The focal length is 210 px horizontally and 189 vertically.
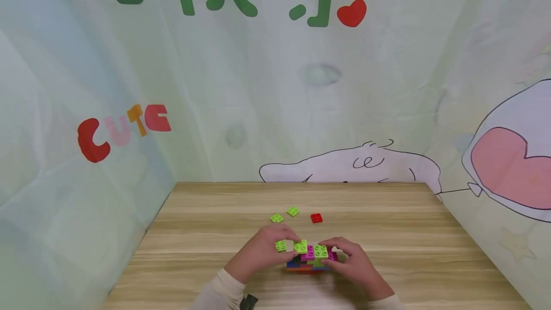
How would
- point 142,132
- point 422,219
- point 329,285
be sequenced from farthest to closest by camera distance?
point 422,219 > point 142,132 > point 329,285

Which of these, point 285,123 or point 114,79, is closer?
point 114,79

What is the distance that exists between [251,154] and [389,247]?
0.535m

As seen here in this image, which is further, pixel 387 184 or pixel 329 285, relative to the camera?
pixel 387 184

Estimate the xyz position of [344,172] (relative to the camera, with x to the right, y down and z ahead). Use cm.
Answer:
(23.2, 7.3, 81.2)

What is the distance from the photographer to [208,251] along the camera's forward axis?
0.579m

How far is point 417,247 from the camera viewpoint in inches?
24.09

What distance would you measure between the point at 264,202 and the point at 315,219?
0.183 metres

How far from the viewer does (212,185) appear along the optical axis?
787 millimetres

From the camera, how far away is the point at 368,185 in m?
0.827

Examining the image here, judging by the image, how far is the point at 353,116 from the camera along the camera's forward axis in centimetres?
66.6

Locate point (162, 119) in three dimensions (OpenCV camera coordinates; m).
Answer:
(-0.372, -0.120, 0.645)

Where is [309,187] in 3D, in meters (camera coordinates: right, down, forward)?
(0.097, 0.135, 0.805)

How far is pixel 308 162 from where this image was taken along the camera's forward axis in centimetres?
77.7

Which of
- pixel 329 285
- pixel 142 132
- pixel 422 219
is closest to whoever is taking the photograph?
pixel 329 285

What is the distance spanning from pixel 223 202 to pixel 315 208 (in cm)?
31.5

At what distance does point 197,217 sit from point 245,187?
0.643 ft

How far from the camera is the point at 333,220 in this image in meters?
0.683

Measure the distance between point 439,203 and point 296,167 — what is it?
21.23 inches

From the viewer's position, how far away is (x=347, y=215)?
0.701 meters

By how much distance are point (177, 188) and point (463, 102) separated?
0.965 m

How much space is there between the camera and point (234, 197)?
0.742 m

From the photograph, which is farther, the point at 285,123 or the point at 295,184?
the point at 295,184
